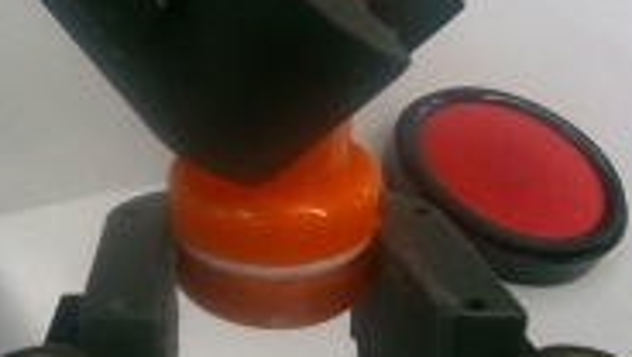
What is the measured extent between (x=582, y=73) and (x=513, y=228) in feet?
0.370

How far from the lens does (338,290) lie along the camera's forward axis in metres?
0.082

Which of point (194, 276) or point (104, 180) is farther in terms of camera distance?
point (104, 180)

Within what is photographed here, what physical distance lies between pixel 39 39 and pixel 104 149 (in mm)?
52

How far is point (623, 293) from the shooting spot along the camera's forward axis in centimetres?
21.9

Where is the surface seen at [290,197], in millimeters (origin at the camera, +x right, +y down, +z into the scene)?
(-3, 2, 74)

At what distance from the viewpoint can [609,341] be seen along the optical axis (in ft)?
0.670

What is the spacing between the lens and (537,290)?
21.1cm

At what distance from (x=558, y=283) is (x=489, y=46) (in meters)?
0.113

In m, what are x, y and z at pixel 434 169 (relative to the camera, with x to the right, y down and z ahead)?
(0.032, -0.002, 0.216)

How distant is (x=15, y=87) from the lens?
0.686 ft

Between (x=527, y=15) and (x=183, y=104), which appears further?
(x=527, y=15)

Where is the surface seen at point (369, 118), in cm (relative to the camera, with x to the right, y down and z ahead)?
(1.6, -1.9, 24.4)

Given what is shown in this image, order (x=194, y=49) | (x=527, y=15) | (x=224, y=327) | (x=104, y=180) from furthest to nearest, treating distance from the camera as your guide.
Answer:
(x=527, y=15) → (x=104, y=180) → (x=224, y=327) → (x=194, y=49)

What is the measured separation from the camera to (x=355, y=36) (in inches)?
2.60

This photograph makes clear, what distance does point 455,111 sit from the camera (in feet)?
0.783

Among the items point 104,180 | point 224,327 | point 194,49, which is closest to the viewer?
point 194,49

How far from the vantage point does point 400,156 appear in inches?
8.58

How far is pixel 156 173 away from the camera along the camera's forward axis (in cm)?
20.2

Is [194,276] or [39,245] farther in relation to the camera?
[39,245]

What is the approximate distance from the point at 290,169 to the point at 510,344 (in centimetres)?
2.6

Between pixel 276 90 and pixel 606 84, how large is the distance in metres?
0.252
